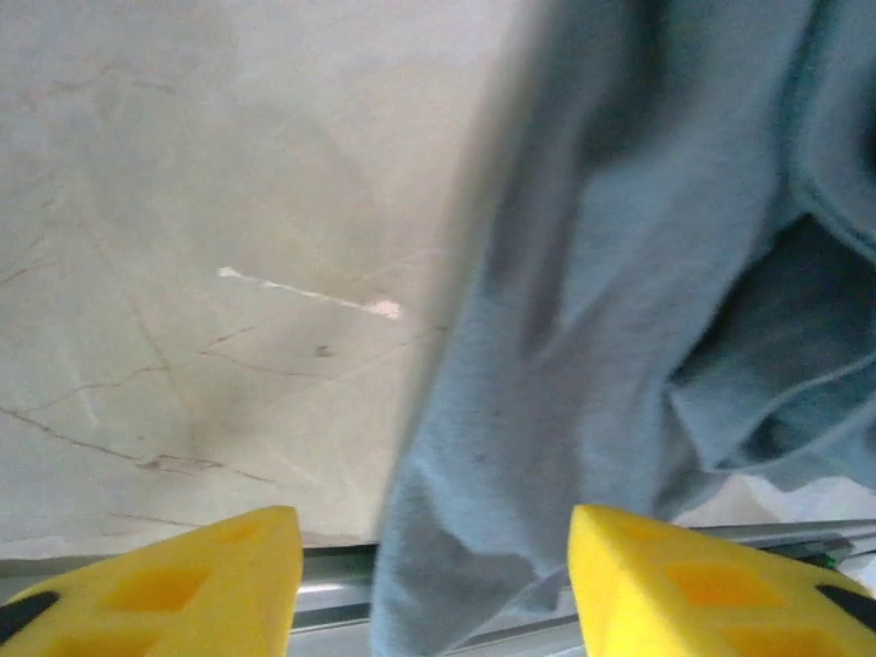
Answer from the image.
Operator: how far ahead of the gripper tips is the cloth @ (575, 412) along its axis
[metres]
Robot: 0.056 metres
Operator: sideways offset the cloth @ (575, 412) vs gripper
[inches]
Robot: 1.6 inches right
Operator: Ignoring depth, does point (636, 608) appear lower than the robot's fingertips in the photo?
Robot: yes
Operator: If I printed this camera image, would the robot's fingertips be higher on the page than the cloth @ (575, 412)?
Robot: no
